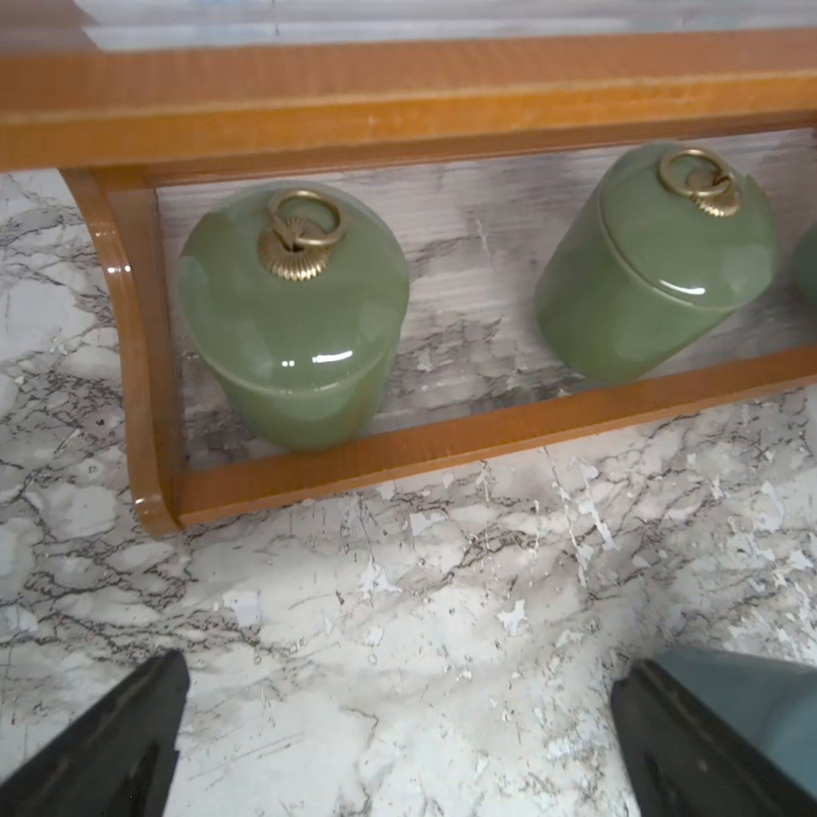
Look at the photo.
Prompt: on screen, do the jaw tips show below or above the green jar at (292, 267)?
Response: Below

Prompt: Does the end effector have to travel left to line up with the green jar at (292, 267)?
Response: Yes

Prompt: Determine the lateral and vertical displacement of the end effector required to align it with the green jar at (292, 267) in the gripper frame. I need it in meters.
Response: 0.03 left, 0.06 up

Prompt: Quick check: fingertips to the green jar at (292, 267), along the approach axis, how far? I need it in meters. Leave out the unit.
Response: 0.08

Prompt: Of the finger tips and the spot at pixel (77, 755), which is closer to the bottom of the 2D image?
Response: The spot at pixel (77, 755)

